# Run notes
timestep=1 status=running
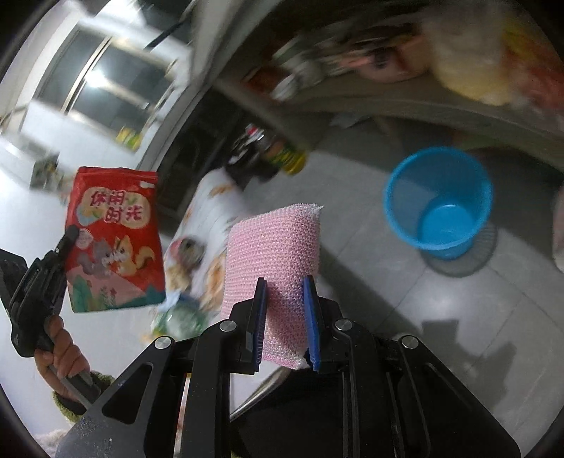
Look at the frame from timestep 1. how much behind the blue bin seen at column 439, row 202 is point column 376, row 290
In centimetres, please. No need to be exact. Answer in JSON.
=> {"estimate_cm": 12}
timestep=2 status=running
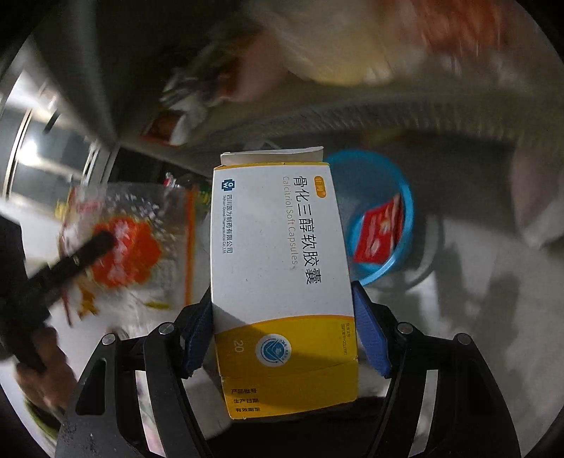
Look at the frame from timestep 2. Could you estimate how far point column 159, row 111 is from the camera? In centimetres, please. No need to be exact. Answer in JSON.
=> {"estimate_cm": 76}
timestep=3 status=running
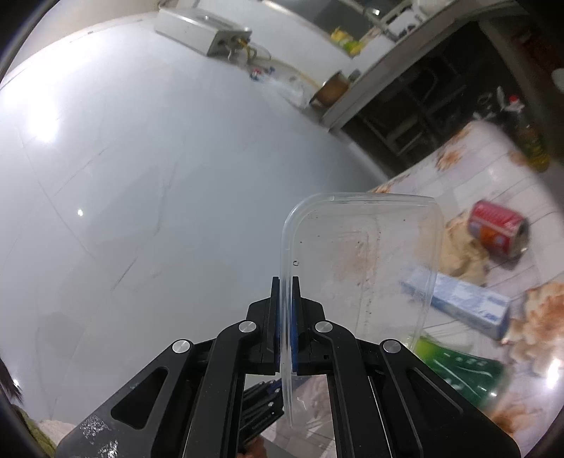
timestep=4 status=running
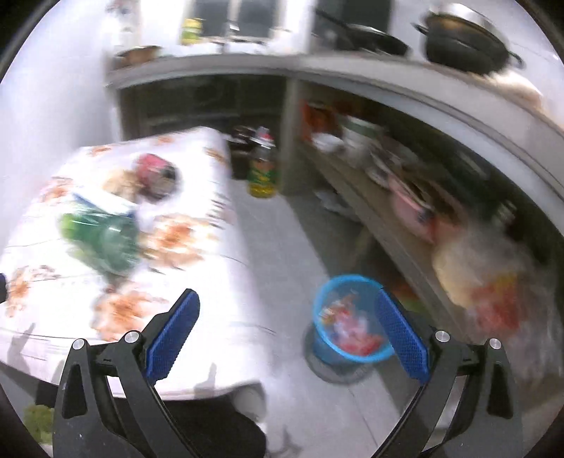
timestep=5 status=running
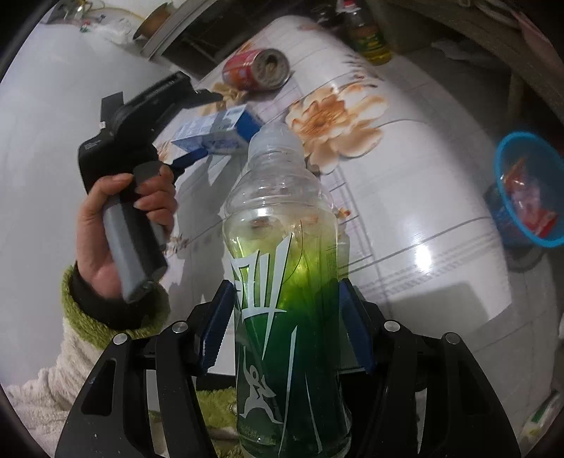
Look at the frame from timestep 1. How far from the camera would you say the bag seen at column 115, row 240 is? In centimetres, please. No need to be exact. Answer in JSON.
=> {"estimate_cm": 20}
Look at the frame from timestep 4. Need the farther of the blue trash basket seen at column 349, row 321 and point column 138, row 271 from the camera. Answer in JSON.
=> {"estimate": "blue trash basket seen at column 349, row 321"}
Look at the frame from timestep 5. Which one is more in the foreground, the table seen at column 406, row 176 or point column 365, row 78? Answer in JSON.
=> {"estimate": "table seen at column 406, row 176"}
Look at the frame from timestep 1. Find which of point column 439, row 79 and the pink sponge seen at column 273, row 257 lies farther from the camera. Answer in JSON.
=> {"estimate": "point column 439, row 79"}
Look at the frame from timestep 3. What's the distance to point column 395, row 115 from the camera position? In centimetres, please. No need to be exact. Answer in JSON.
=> {"estimate_cm": 118}
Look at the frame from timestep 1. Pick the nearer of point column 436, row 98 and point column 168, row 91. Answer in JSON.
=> {"estimate": "point column 436, row 98"}
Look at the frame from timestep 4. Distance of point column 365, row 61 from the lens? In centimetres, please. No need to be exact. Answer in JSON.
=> {"estimate_cm": 37}
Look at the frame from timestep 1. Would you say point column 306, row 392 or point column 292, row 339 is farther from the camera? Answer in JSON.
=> {"estimate": "point column 306, row 392"}
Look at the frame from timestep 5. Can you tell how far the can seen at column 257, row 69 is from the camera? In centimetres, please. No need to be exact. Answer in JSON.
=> {"estimate_cm": 17}
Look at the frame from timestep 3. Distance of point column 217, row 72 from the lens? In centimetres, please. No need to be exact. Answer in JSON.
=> {"estimate_cm": 77}
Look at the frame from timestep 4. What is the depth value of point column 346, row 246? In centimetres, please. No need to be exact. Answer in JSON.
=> {"estimate_cm": 98}
